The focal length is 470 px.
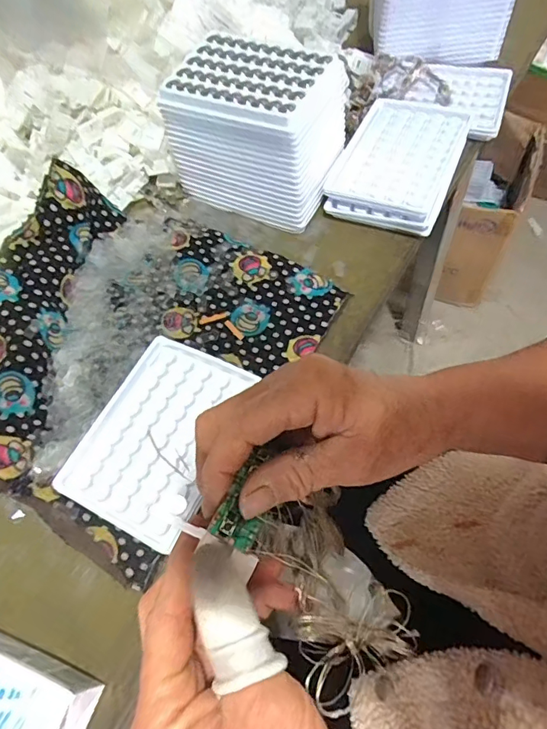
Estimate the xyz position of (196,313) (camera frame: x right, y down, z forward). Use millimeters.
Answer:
(-64, -42, 390)

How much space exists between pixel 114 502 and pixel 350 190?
0.31 metres

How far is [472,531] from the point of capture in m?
0.41

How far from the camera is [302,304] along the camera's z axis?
1.257 feet

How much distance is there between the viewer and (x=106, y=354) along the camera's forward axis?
1.243ft

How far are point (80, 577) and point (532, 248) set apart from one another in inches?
52.71

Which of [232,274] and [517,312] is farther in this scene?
[517,312]

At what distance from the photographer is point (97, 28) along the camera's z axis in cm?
46.7

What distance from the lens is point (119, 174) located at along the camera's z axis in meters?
0.45

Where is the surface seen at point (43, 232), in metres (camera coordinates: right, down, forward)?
(-0.186, -0.107, 0.382)

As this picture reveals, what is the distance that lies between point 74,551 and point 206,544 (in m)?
0.16

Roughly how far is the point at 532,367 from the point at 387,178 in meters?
0.22

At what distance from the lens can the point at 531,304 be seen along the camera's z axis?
1.21m

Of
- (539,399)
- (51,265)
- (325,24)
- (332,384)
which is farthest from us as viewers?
(325,24)

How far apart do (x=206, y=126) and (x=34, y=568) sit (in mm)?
352

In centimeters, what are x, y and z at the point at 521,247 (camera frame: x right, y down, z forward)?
(66.3, -31.4, 126.1)

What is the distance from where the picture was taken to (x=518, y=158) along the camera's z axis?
3.576 ft

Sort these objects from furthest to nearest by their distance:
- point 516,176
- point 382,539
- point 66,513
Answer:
point 516,176 > point 382,539 > point 66,513

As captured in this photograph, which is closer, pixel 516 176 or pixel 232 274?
pixel 232 274

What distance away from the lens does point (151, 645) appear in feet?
0.63

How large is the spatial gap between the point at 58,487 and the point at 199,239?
0.777ft

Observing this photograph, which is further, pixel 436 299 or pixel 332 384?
pixel 436 299

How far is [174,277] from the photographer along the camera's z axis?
40.9 cm
